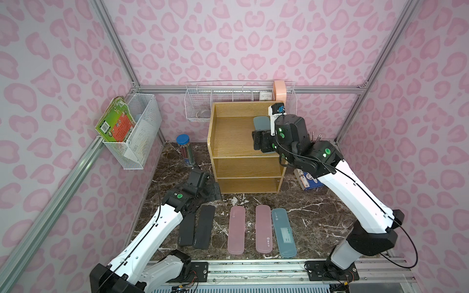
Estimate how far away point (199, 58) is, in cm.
88.0
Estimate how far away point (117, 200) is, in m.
0.84
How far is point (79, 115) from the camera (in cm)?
64.4
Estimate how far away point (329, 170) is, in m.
0.41
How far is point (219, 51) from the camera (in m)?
0.86
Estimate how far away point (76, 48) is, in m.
0.63
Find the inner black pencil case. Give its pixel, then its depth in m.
(205, 224), 0.869 m
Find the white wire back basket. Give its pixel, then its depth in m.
(198, 97), 0.985 m
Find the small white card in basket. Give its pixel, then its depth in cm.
(263, 95), 93.6 cm
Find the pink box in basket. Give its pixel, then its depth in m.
(280, 88), 0.834 m
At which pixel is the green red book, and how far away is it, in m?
(116, 123), 0.735 m
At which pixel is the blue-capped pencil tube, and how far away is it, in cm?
(183, 140), 97.0 cm
